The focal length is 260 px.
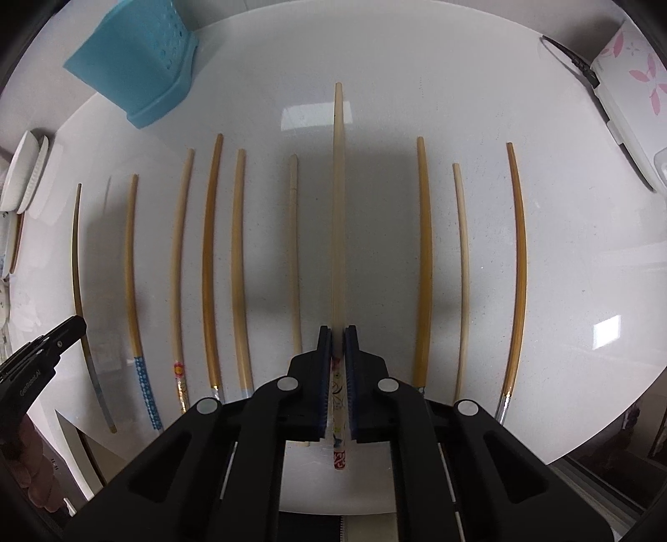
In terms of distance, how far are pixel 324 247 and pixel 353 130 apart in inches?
3.46

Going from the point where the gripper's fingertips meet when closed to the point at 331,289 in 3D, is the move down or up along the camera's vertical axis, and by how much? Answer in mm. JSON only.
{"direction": "up", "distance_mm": 26}

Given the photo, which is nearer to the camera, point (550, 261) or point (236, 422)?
point (236, 422)

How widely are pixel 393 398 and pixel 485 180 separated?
164 mm

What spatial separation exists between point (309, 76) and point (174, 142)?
132 mm

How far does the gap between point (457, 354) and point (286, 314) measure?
0.113 m

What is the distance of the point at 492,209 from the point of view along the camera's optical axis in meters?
0.156

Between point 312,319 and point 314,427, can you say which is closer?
point 314,427

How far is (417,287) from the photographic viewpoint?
0.505 ft

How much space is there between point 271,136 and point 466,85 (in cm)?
17.8

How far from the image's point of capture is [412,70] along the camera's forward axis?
0.548ft

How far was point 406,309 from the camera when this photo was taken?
0.502 ft

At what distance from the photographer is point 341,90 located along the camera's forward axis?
164 mm

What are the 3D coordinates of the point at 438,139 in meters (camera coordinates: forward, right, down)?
(0.161, 0.072, -0.098)

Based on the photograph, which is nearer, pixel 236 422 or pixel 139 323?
pixel 236 422

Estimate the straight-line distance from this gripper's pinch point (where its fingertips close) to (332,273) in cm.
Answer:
4.4

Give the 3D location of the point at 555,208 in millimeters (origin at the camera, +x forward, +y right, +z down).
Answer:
(154, 180, -53)

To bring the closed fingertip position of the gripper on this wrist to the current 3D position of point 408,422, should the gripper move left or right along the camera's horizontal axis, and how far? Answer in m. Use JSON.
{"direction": "right", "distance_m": 0.017}

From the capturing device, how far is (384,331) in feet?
0.501

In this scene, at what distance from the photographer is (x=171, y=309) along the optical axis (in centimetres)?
15.9

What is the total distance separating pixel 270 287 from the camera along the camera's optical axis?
6.20 inches

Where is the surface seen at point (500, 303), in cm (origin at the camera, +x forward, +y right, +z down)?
(15.1, 10.9, 2.1)

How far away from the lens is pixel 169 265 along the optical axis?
0.162 metres

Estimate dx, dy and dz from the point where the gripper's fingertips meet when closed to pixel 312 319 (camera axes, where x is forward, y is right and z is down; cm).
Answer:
(2.6, -1.8, -0.8)

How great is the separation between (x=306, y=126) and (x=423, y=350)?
174 mm
